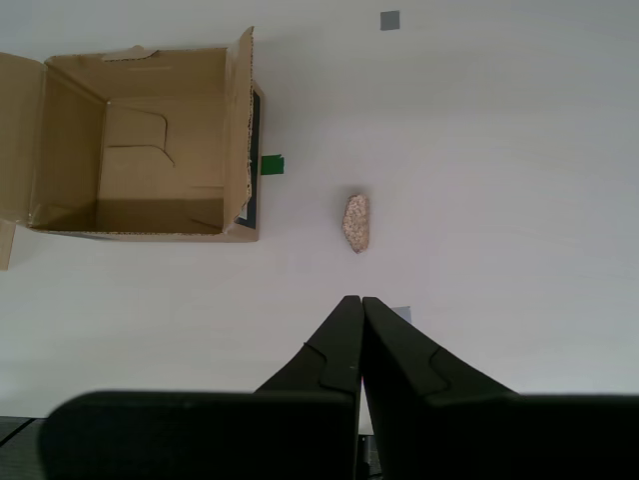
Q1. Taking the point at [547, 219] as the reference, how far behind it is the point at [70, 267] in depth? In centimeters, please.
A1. Roughly 8.2 cm

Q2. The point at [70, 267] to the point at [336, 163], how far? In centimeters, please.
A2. Roughly 40.3 cm

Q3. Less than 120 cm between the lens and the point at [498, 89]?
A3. Yep

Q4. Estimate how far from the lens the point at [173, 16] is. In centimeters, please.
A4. Roughly 54.4 cm

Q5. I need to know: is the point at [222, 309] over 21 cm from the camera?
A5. Yep

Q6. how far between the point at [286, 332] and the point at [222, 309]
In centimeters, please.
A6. Roughly 9.0 cm

